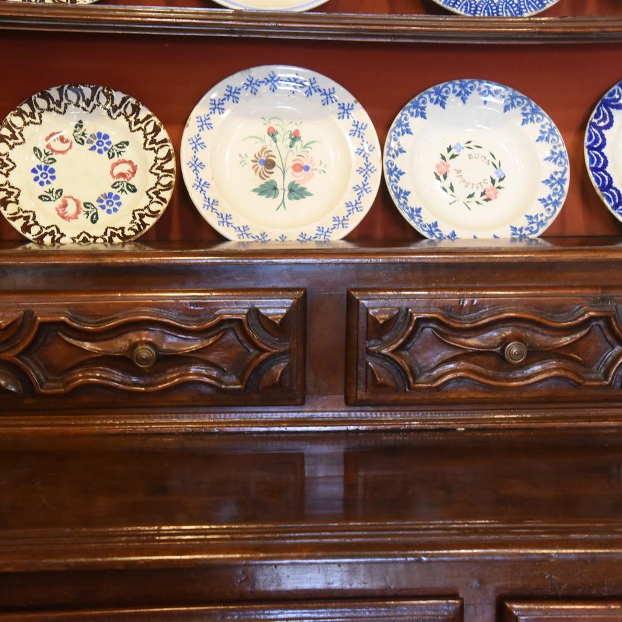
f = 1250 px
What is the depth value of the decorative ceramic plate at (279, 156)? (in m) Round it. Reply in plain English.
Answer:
The range from the camera to the decorative ceramic plate at (279, 156) is 1.5 metres.
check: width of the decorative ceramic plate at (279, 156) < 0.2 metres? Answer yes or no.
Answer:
No
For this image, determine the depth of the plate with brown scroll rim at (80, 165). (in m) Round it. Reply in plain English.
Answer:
Looking through the camera, the plate with brown scroll rim at (80, 165) is about 1.5 metres away.
